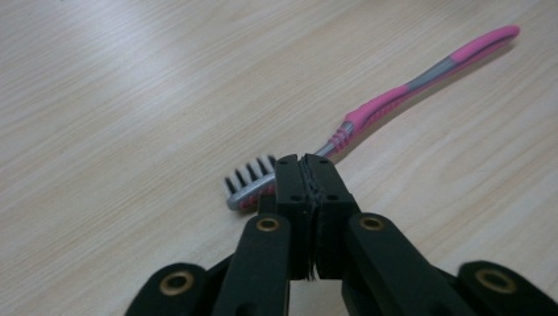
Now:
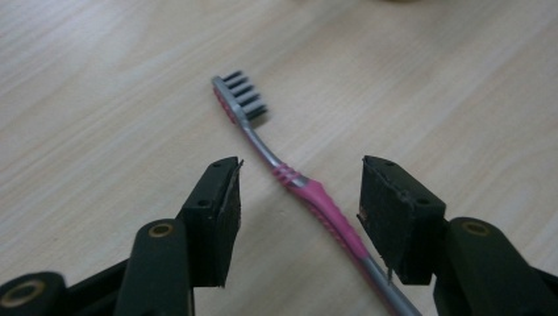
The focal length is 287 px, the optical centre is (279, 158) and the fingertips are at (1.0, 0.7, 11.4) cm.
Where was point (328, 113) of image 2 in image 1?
[390, 37]
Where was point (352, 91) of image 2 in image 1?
[410, 23]
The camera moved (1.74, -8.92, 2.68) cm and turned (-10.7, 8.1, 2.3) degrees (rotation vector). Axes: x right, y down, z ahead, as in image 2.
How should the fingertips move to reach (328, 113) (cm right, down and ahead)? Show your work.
Match in image 1: (390, 37)
Lens distortion: small
Without the rotation = (390, 37) rotated by (10.7, -8.1, -2.3) degrees = (348, -29)
Shift in y = -29 - 113 = -142 px
Pixels from centre = -29 - 158 = -187 px
Depth = (focal length * move down - pixels from centre * move ahead) / shift = (287 * (-8.92) - (-187) * 2.68) / (-142) = (-2560.04 - (-501.16)) / (-142) = -2058.88 / (-142) = 14.5 cm
Right of the camera = (x - centre x) * depth / focal length = (328 - 279) * 14.5 / 287 = 2.5 cm
Down from the camera = (y - centre y) * depth / focal length = (113 - 158) * 14.5 / 287 = -2.3 cm
From the fingertips = (right, down, depth) - fingertips = (2.5, -2.3, 14.5) - (1.0, 0.7, 11.4) = (1.5, -3.0, 3.1) cm
Would closing now pinch that exact spot? no
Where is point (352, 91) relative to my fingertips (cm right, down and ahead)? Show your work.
Match in image 1: (410, 23)
Lens distortion: small
Without the rotation = (410, 23) rotated by (10.7, -8.1, -2.3) degrees = (369, -45)
Shift in y = -45 - 91 = -136 px
Pixels from centre = -45 - 158 = -203 px
Depth = (focal length * move down - pixels from centre * move ahead) / shift = (287 * (-8.92) - (-203) * 2.68) / (-136) = (-2560.04 - (-544.04)) / (-136) = -2016 / (-136) = 14.8 cm
Right of the camera = (x - centre x) * depth / focal length = (352 - 279) * 14.8 / 287 = 3.8 cm
Down from the camera = (y - centre y) * depth / focal length = (91 - 158) * 14.8 / 287 = -3.5 cm
From the fingertips = (right, down, depth) - fingertips = (3.8, -3.5, 14.8) - (1.0, 0.7, 11.4) = (2.8, -4.2, 3.4) cm
Would closing now pinch that exact spot? no
